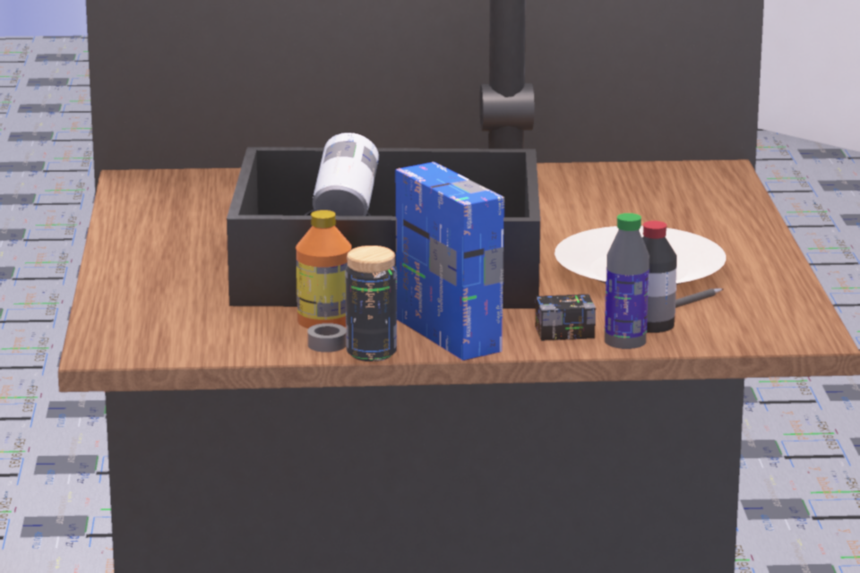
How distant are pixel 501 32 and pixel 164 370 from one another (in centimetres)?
83.0

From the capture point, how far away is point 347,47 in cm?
364.7

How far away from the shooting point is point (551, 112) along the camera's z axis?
370.1 cm

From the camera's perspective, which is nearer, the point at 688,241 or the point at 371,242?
the point at 371,242

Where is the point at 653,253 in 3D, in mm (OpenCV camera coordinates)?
(278, -41, 3056)

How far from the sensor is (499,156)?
339.1 cm

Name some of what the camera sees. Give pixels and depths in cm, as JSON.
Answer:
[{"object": "can", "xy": [346, 175], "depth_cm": 323.1}]

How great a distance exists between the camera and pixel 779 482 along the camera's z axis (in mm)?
4652

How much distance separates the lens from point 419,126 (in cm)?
369.8

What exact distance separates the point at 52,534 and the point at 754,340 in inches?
70.73

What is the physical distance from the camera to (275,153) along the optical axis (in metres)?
3.396

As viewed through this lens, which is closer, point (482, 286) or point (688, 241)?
point (482, 286)

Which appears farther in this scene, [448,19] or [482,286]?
[448,19]

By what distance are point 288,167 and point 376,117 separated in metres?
0.321

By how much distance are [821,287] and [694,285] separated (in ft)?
0.544

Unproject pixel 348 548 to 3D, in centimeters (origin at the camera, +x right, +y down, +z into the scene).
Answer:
(-13.0, 42.1, 394.3)

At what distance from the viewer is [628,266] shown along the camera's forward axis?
118.04 inches

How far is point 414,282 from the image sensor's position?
3.068 m
